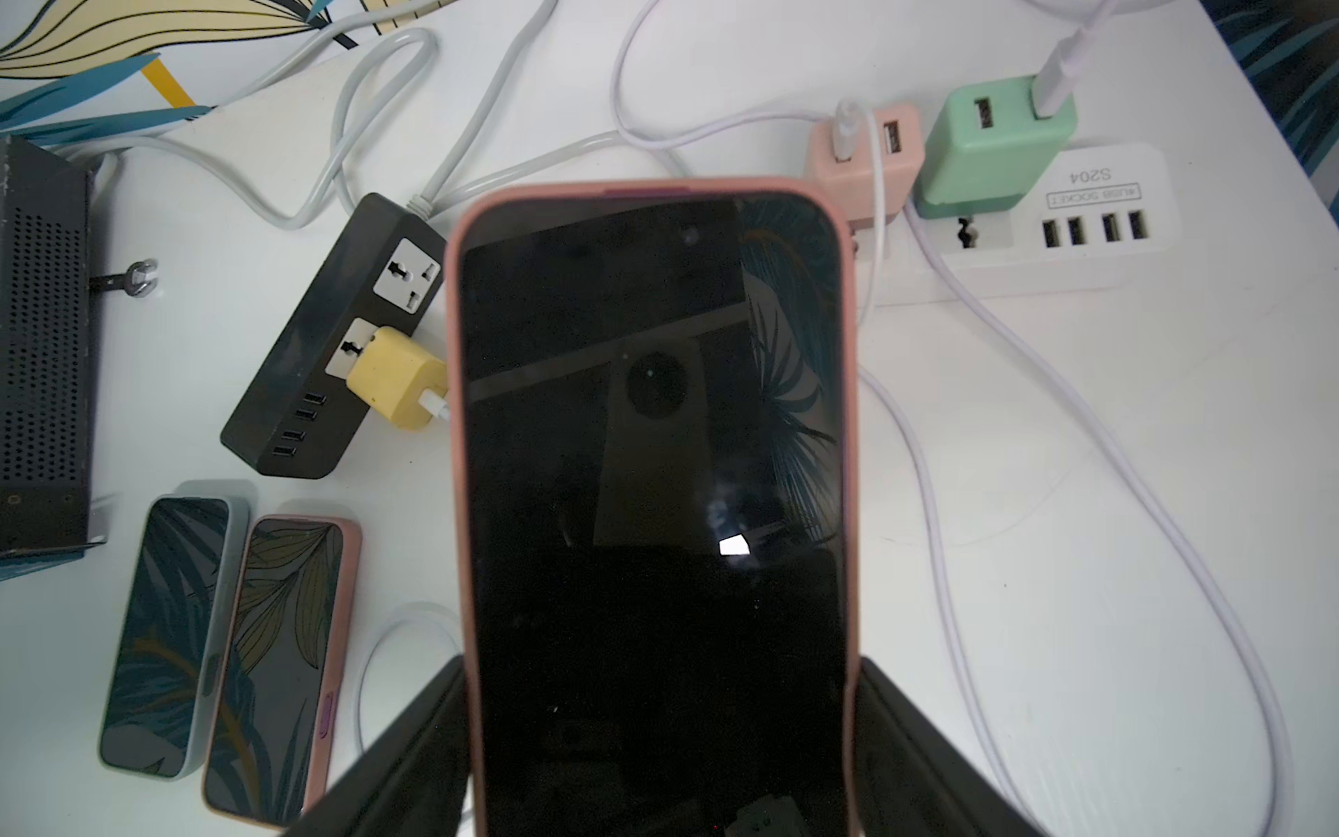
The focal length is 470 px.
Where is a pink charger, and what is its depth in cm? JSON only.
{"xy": [897, 172], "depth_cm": 17.7}
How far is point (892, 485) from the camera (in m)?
0.223
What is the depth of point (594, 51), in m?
0.315
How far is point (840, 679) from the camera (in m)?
0.083
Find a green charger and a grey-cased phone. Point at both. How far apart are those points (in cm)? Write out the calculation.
Green charger: at (985, 158), depth: about 17.5 cm
Grey-cased phone: at (165, 636), depth: about 28.4 cm
Offset in the image plane: about 47.3 cm
Depth offset = 28.4 - 17.5 = 10.9 cm
Straight-line distance = sqrt(offset in the image plane^2 + depth offset^2) = sqrt(47.3^2 + 10.9^2) = 48.5 cm
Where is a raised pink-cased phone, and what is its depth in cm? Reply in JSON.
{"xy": [653, 507], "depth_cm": 8.2}
